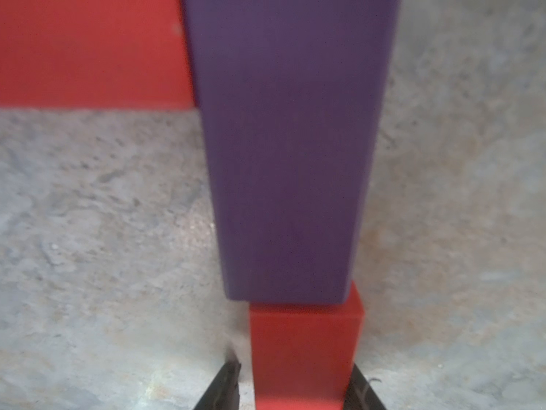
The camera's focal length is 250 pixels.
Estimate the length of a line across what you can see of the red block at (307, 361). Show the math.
Actual span: about 2.9 cm
Opposite edges: (252, 365), (353, 359)
Apparent span = sqrt((353 - 252)^2 + (365 - 359)^2) = 101 px
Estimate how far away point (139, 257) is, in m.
0.074
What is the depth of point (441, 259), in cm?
7.3
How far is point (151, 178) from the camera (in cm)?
6.2
